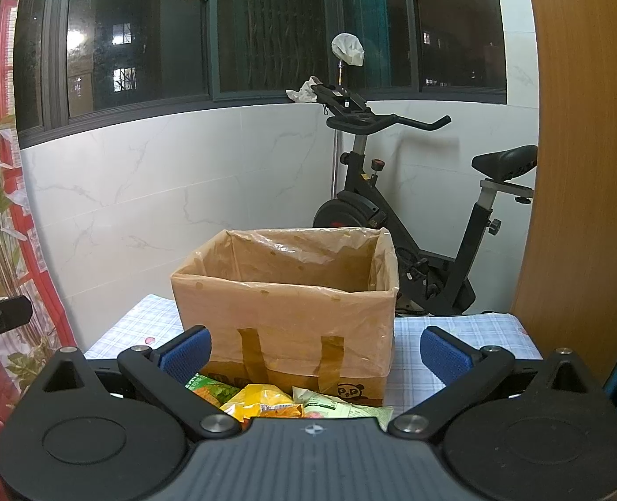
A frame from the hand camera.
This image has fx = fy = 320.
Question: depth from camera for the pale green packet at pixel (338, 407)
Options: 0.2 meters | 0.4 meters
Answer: 0.4 meters

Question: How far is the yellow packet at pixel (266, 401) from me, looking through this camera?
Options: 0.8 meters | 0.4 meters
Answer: 0.4 meters

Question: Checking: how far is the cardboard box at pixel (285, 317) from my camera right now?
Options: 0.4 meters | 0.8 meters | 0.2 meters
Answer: 0.4 meters

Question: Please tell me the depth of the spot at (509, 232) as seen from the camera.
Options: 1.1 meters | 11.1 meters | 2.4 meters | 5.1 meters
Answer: 1.1 meters

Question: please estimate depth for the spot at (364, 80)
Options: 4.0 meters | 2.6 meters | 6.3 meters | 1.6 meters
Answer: 1.6 meters

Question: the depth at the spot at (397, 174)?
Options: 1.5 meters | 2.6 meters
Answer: 1.5 meters

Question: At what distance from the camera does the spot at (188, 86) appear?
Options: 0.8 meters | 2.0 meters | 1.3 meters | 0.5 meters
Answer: 1.3 meters

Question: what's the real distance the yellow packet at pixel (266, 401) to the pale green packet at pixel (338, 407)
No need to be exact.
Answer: 0.1 meters

